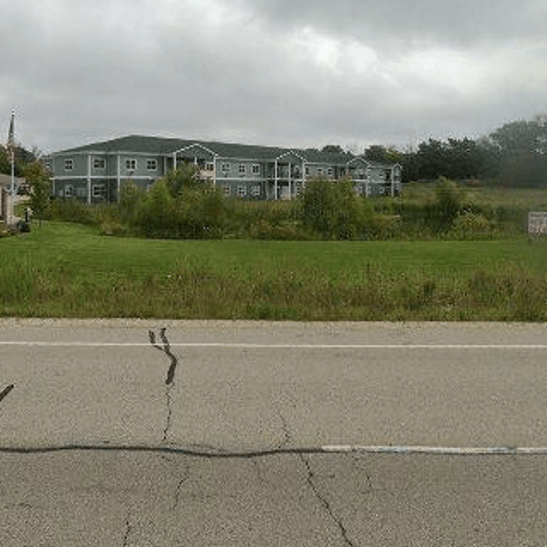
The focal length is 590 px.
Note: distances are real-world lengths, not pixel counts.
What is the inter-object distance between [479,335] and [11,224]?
26.1 m

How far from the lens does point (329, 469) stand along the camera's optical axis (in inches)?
185

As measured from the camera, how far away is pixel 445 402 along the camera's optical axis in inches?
250

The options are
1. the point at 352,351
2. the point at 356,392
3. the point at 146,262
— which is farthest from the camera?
the point at 146,262

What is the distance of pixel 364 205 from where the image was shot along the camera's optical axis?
3451cm

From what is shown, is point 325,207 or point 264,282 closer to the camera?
point 264,282

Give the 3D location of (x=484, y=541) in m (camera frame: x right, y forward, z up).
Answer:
(1.21, 3.87, -1.53)

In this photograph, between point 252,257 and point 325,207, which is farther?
point 325,207

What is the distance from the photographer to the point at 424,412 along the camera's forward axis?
6.02m

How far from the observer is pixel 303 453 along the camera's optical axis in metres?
4.95

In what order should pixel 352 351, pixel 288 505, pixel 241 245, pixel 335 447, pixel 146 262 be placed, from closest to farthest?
pixel 288 505, pixel 335 447, pixel 352 351, pixel 146 262, pixel 241 245

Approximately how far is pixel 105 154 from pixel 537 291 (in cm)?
6273

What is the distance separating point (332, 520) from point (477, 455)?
64.6 inches

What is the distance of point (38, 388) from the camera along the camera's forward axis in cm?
625

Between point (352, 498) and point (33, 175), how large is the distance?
4282cm

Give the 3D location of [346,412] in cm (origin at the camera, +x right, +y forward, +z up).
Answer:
(66, 593, -128)

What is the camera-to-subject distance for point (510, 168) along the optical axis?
23.4 meters

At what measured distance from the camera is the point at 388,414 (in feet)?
19.5

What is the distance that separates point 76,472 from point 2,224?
2692 cm

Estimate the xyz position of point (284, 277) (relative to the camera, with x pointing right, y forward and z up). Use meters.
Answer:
(0.21, 14.35, -0.03)

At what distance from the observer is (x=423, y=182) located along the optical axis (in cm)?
6719

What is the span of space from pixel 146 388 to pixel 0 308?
5.49 metres

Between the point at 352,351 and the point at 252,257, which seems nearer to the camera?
the point at 352,351
